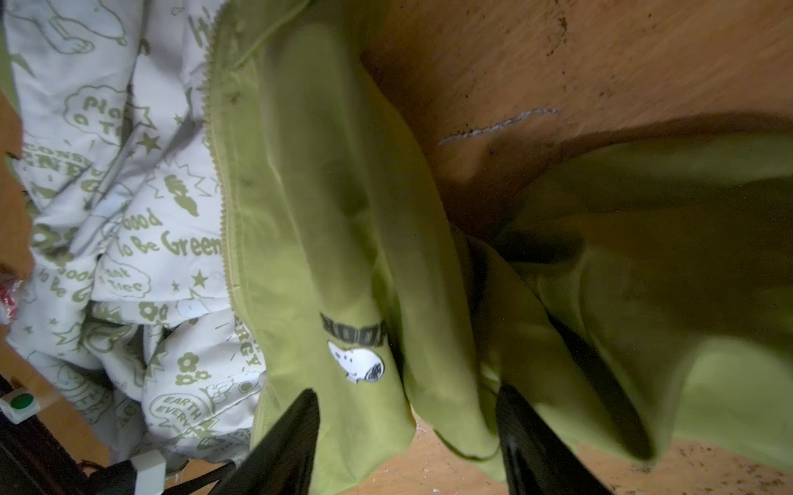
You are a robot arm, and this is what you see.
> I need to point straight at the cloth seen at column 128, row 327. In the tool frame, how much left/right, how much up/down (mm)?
Shift 265 mm to the left and 100 mm down.
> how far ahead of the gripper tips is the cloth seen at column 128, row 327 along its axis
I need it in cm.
14.7 cm or so.
